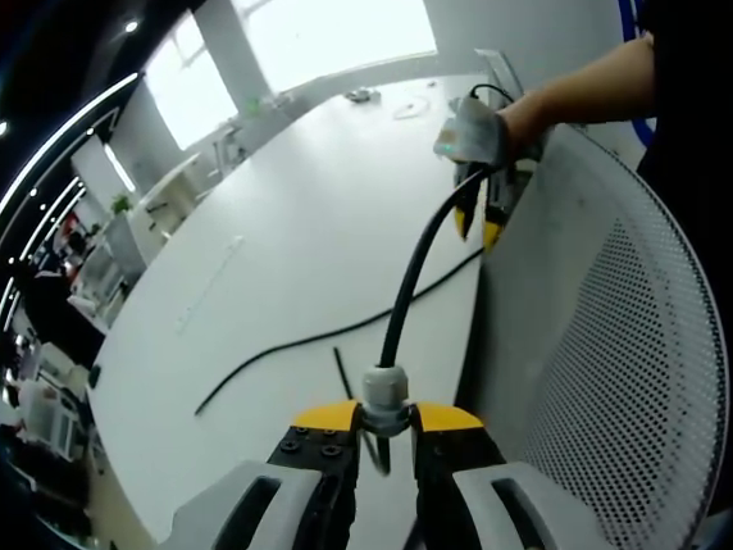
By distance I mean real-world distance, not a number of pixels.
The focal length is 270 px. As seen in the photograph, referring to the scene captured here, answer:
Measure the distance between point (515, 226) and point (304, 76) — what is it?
2787mm

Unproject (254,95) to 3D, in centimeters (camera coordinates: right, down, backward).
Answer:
(-123.9, -192.6, -227.9)

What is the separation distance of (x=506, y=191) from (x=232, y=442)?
50.8 cm

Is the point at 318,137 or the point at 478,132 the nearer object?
the point at 478,132

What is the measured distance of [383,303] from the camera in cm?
38.6

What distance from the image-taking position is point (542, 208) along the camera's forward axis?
0.23 meters

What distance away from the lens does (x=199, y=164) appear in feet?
8.50

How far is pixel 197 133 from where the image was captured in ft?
9.23

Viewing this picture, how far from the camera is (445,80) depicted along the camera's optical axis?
4.226 feet

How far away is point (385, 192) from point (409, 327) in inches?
13.25

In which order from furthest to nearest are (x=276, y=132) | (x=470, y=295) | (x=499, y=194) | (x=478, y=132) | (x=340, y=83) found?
(x=340, y=83)
(x=276, y=132)
(x=470, y=295)
(x=499, y=194)
(x=478, y=132)

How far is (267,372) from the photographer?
370mm

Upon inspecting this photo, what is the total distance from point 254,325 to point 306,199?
1.203 ft

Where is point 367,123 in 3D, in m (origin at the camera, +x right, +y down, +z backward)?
(-0.006, -0.611, -0.978)

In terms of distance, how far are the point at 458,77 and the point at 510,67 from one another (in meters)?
0.62

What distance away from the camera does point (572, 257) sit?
17.6cm

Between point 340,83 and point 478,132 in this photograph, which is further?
point 340,83

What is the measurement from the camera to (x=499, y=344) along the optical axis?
270mm

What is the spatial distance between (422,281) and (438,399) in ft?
0.57

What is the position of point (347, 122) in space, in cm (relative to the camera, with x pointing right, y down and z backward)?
(-9.2, -67.8, -107.3)

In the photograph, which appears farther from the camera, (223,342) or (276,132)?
(276,132)

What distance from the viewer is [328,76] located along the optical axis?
6.709 ft

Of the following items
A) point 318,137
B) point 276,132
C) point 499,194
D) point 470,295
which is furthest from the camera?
point 276,132
